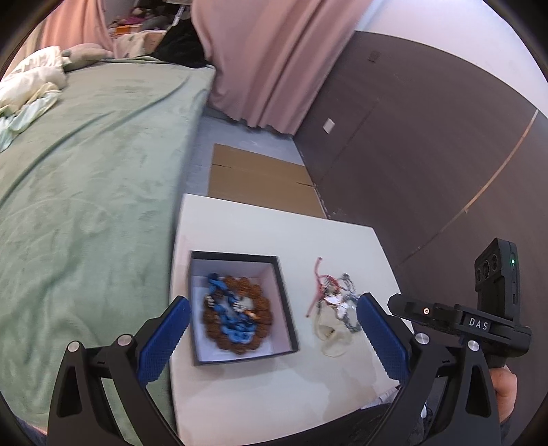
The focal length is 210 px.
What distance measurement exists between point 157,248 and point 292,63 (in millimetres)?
1531

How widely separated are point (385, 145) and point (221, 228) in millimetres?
922

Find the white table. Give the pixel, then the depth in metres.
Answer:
[274,230], 0.365 metres

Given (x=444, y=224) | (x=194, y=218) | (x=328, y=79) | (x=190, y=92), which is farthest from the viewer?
(x=328, y=79)

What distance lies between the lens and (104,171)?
27.9cm

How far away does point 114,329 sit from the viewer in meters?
0.168

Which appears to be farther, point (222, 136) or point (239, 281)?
point (222, 136)

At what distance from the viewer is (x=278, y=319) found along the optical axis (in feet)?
0.752

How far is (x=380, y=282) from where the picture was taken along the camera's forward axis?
397 mm

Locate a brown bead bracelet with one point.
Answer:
(264, 309)

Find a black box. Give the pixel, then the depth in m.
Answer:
(286, 302), 0.228 m

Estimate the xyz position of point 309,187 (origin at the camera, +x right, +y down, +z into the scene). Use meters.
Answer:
(0.236, -0.317, 1.374)

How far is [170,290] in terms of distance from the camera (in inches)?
9.57

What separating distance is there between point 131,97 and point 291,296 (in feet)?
2.504

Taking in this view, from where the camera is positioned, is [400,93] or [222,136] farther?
[222,136]

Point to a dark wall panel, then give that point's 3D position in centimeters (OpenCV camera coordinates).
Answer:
(428, 154), at (62.5, -32.3, 63.7)

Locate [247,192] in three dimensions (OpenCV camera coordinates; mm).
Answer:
(-143, -221, 1093)

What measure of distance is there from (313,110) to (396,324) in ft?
5.814

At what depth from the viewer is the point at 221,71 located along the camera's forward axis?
3.687 ft

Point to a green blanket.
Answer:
[86,189]

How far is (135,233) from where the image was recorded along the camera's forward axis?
25.0 centimetres

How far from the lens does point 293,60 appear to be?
1.103 meters
